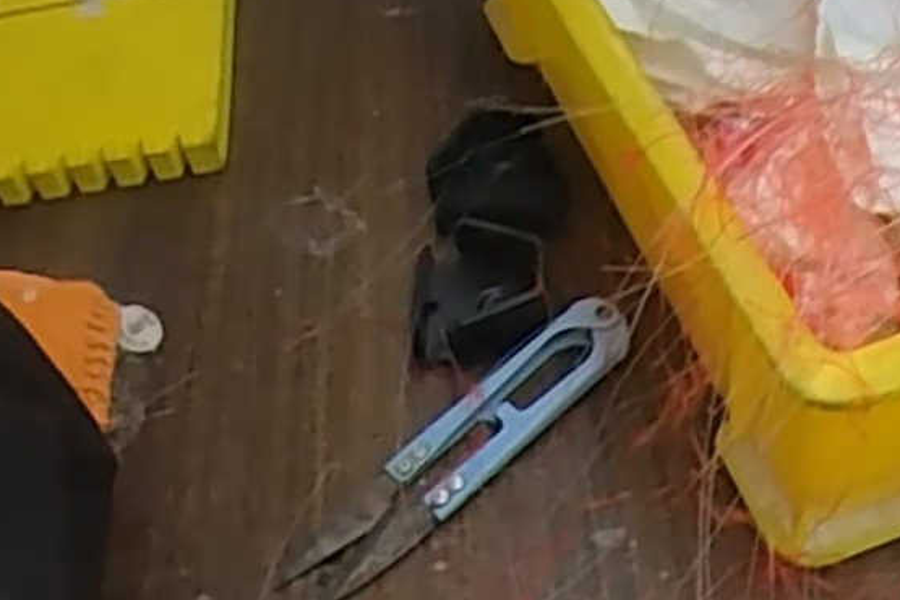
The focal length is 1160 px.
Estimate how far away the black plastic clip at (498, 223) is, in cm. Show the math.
Opposite edges: (504, 106), (476, 371)
Physical span ≈ 7.3 cm
Span in the image = √((504 - 476)² + (371 - 106)²) = 266 px
Distance from the camera = focal length · physical span / span in the image = 1160 · 7.3 / 266 = 31.8 cm
